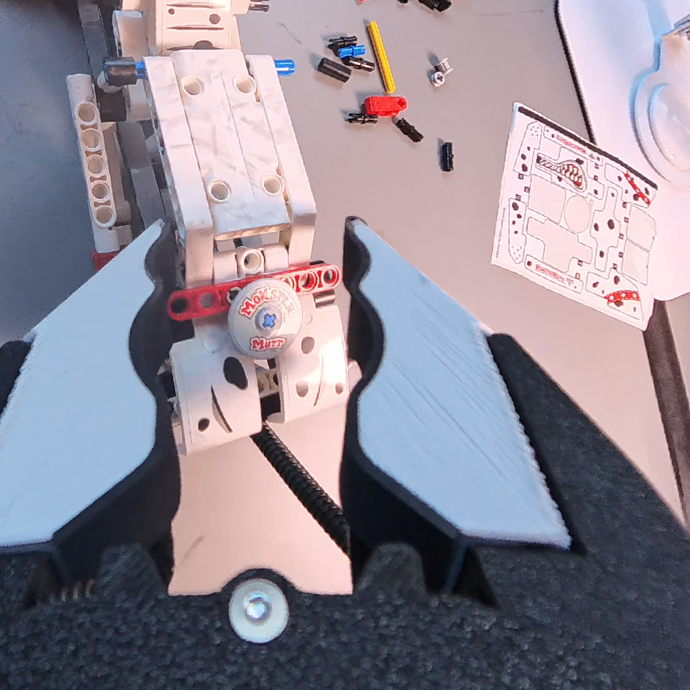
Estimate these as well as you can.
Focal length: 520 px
Q: Report the depth value at point column 211, row 125.
[A] 0.062 m
[B] 0.134 m
A: B
Q: Report the depth value at point column 650, row 224.
[A] 0.054 m
[B] 0.103 m
[C] 0.377 m
[D] 0.197 m
A: C
Q: Report the depth value at point column 273, row 216.
[A] 0.080 m
[B] 0.139 m
A: B
Q: Report the depth value at point column 484, row 169.
[A] 0.552 m
[B] 0.309 m
A: B
Q: Report the depth value at point column 685, row 177.
[A] 0.104 m
[B] 0.204 m
[C] 0.400 m
[D] 0.053 m
A: C
Q: Report the depth value at point column 675, row 490.
[A] 0.383 m
[B] 0.196 m
A: A
